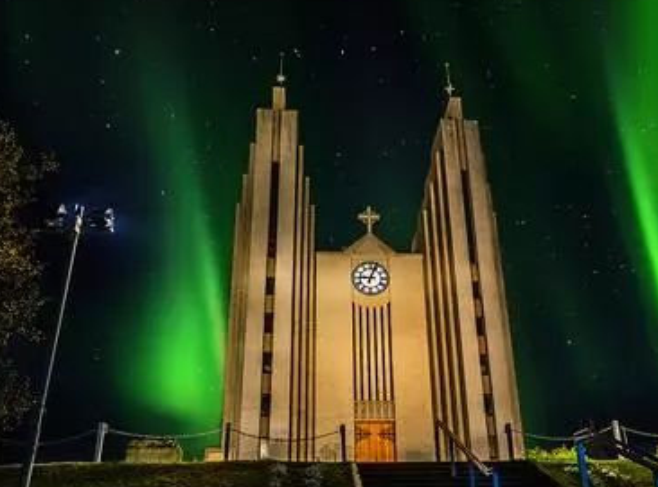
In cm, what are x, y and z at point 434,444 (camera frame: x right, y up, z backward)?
(437, -834, -2696)

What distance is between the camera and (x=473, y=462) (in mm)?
11294

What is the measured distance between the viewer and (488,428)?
2480 centimetres

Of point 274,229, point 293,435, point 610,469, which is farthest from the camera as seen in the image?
point 274,229

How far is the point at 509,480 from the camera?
42.4 feet

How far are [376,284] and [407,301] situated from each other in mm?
1606

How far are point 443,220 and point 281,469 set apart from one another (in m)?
17.6

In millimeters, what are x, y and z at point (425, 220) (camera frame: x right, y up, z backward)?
(4804, 1127, -33369)

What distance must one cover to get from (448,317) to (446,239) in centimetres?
358

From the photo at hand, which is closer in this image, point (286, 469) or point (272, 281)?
point (286, 469)

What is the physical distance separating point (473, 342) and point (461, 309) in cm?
148

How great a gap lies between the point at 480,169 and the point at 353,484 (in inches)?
807

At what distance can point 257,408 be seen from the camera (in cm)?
2442

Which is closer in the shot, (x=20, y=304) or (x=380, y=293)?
(x=20, y=304)

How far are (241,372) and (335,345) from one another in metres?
5.28

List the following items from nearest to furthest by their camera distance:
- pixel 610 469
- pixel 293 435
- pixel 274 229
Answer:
pixel 610 469, pixel 293 435, pixel 274 229

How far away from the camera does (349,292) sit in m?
30.8

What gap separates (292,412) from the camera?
80.8ft

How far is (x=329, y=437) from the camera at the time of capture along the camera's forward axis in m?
27.3

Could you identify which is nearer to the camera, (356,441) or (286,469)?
(286,469)

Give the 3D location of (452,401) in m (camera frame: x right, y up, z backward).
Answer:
(4.91, -6.29, -26.01)

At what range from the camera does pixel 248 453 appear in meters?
23.1

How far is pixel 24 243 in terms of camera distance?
15.6 m
